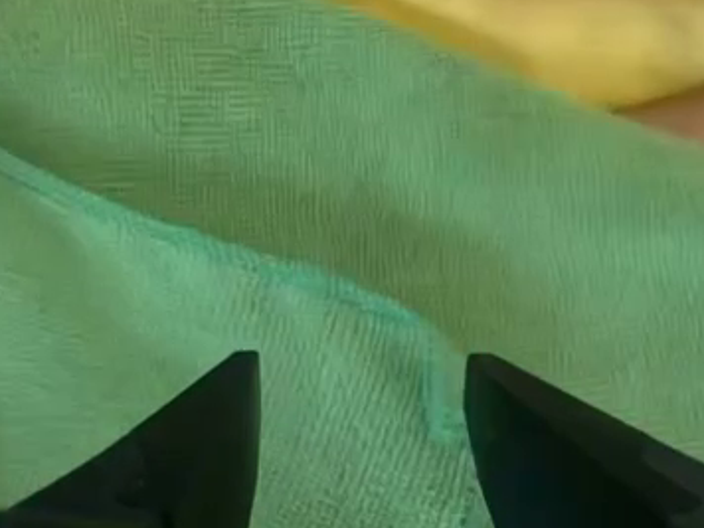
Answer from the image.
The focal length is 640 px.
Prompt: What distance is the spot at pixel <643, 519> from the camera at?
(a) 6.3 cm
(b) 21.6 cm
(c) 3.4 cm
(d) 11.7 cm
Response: (a) 6.3 cm

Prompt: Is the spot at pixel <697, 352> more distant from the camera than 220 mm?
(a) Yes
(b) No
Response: (b) No

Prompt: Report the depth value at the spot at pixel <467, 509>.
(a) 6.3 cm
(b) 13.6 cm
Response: (b) 13.6 cm

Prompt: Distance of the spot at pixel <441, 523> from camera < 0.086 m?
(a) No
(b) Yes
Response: (a) No

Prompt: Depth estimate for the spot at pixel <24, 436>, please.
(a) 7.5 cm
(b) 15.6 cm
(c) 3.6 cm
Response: (b) 15.6 cm

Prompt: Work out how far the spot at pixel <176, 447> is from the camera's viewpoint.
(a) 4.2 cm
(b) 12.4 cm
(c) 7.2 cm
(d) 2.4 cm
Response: (c) 7.2 cm

